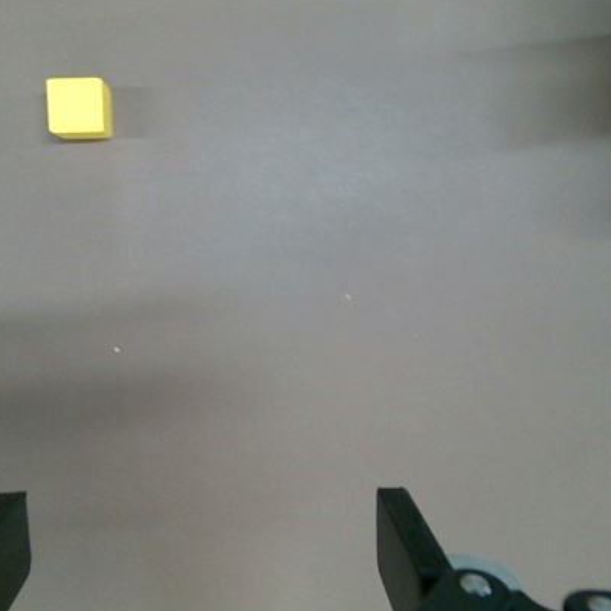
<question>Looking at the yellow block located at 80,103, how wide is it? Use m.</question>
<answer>0.056m.</answer>
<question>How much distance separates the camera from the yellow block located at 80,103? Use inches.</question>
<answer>21.0in.</answer>
